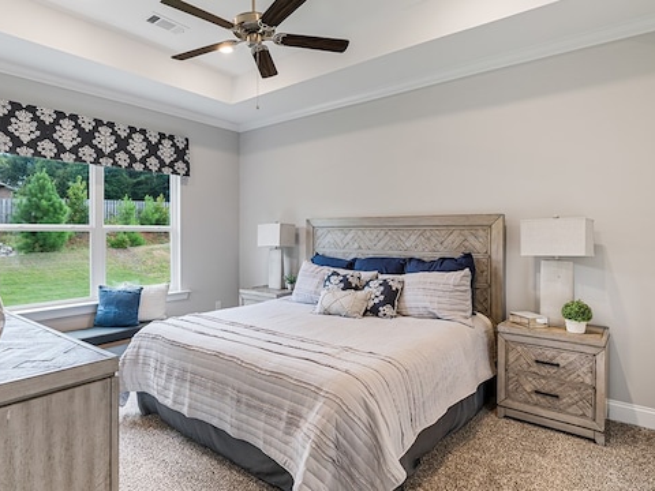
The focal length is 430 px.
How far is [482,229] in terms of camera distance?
3.62 meters

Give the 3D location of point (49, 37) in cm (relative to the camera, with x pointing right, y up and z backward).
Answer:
(-210, 157, -316)

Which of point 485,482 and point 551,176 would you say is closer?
point 485,482

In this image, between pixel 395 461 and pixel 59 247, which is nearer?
pixel 395 461

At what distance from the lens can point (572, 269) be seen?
3.20 m

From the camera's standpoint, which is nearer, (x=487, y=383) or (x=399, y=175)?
(x=487, y=383)

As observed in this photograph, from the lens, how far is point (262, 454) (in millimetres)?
2212

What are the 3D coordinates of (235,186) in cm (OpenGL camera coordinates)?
(-117, 75, -542)

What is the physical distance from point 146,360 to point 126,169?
2.40m

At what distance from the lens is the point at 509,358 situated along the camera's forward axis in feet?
10.2

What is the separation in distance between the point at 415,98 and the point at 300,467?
3265 millimetres

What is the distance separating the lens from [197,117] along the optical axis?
16.1ft

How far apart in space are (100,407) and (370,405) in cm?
126

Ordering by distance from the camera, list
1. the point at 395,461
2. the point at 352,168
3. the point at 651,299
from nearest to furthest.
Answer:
the point at 395,461
the point at 651,299
the point at 352,168

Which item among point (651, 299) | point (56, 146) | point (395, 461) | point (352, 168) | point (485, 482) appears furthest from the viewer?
point (352, 168)

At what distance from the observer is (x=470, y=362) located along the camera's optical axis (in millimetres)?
2942

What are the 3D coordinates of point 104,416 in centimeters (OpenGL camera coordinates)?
(-55, -42, -103)

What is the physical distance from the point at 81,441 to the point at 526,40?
11.7 ft

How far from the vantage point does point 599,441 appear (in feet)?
9.11

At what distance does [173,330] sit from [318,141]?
271cm

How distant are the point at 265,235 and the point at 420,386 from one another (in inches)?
109

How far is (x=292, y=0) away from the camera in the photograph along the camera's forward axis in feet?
7.56

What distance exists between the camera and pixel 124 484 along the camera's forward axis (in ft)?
7.27
